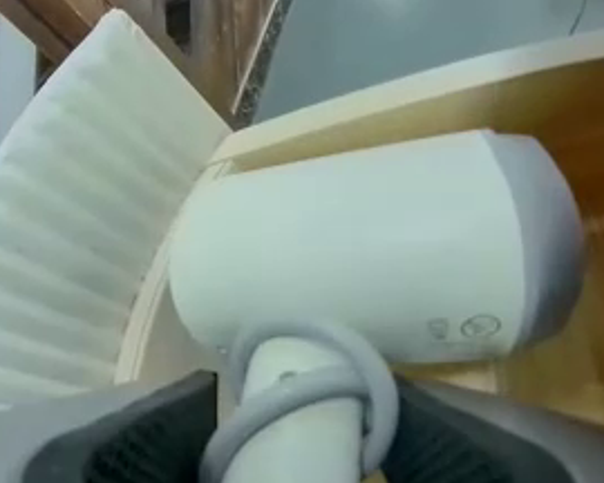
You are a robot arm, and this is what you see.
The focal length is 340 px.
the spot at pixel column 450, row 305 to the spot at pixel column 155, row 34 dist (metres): 0.766
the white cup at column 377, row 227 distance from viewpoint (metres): not in view
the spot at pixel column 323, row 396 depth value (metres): 0.076
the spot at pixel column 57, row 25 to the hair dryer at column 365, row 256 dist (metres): 0.717
